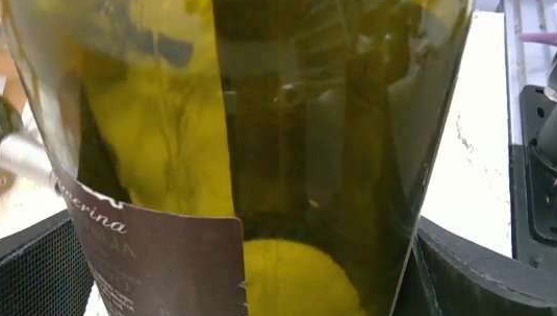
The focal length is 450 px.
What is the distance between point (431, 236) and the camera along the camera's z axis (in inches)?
4.24

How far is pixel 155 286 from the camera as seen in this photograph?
75 millimetres

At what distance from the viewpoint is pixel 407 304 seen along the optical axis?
4.43 inches

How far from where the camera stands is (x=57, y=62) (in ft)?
0.195

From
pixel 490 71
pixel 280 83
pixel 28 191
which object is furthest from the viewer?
pixel 490 71

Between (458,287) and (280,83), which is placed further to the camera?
(458,287)

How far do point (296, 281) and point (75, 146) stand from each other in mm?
42

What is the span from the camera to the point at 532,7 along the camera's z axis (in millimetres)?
614

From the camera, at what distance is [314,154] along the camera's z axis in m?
0.065

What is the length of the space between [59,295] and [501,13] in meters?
0.651

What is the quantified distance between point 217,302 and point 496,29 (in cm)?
61.0

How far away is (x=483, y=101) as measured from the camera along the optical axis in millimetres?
491

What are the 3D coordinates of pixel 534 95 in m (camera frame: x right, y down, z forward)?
(0.270, -0.066, 0.486)

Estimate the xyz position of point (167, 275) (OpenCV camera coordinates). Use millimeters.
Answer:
(-18, 19, 73)

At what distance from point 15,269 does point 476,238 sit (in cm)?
36.7

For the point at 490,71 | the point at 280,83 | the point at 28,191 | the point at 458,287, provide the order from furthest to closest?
the point at 490,71 → the point at 28,191 → the point at 458,287 → the point at 280,83

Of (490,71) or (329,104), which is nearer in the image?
(329,104)

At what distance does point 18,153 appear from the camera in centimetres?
31.4

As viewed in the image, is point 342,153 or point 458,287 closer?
point 342,153

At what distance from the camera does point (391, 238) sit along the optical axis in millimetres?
83

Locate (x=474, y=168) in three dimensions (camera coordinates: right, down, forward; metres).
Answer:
(0.183, 0.010, 0.431)

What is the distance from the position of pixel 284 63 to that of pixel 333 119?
0.036 ft
